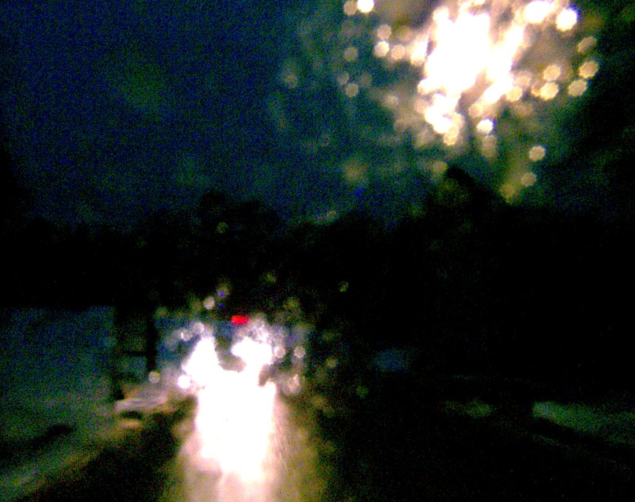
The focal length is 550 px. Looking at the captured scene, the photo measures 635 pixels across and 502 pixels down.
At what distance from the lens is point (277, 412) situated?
1034cm

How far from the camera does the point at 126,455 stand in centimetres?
717

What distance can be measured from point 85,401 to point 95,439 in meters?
4.71

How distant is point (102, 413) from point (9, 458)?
3047mm

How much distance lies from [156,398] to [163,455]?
20.4 feet

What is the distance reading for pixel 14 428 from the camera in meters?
8.88

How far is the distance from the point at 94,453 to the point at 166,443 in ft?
4.02

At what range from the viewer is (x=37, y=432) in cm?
872

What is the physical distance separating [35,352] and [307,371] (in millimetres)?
10654

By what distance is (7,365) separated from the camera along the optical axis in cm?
1602

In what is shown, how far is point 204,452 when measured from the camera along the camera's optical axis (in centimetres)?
732

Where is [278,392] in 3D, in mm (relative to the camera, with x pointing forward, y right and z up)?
(13538, -976, -3580)

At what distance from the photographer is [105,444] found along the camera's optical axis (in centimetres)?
753

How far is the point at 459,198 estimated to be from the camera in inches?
1099

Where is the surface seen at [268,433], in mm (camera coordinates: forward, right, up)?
(8260, -754, -2843)

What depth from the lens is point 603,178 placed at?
8.32 m

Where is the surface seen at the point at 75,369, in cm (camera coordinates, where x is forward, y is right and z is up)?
(1732, -821, -392)
